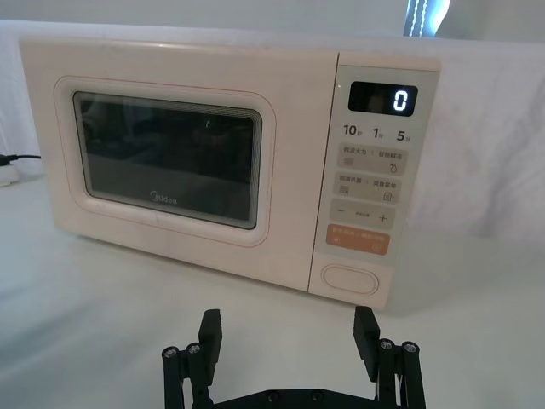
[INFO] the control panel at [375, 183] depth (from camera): 11.8 inches
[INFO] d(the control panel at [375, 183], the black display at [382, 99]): 2.8 inches
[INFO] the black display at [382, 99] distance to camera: 10.8 inches
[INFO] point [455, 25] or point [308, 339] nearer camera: point [308, 339]
